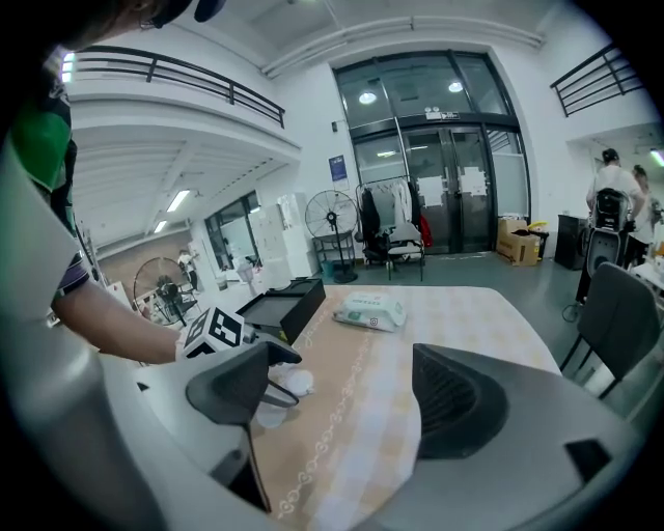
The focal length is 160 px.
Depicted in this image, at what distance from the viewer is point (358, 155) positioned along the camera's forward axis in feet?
8.95

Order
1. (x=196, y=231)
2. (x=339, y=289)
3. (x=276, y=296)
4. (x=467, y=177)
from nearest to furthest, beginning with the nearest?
1. (x=276, y=296)
2. (x=339, y=289)
3. (x=467, y=177)
4. (x=196, y=231)

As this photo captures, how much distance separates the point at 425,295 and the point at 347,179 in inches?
112.76

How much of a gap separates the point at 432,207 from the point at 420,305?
119.59 inches

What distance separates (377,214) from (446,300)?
111.01 inches

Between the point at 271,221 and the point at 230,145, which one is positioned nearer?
the point at 230,145

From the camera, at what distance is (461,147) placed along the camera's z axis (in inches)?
79.49

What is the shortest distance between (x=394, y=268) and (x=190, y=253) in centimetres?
729.9

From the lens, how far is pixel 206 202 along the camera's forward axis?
168.22 inches

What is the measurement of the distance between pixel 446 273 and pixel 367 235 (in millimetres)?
1534

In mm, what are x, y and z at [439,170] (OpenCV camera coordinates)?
(1928, -1866, 2347)

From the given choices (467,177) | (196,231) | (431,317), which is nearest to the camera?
(431,317)

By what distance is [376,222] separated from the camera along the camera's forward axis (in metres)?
2.97

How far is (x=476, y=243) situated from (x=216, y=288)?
759.7 cm

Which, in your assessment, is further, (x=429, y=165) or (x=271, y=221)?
(x=271, y=221)

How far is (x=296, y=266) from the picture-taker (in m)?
3.24

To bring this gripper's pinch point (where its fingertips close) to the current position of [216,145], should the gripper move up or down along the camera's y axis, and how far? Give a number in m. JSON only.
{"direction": "up", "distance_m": 1.707}

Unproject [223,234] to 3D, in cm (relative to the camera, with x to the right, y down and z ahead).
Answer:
(-407.1, -127.1, 490.4)

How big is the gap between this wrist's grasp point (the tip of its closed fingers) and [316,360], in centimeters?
26.9

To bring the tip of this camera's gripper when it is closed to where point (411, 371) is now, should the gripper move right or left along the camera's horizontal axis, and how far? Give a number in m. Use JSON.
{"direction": "right", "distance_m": 0.149}

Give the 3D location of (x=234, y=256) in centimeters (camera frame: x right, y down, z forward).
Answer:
(-364.5, -48.1, 507.9)

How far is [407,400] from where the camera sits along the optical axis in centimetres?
20.2

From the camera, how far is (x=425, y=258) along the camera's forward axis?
2894mm

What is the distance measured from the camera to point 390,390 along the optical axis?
0.23 metres

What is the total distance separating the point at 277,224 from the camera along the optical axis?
3113 mm

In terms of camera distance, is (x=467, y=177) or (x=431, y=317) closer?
(x=431, y=317)

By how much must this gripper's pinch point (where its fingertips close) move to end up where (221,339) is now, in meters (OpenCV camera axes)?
(-0.143, 0.038, 0.063)
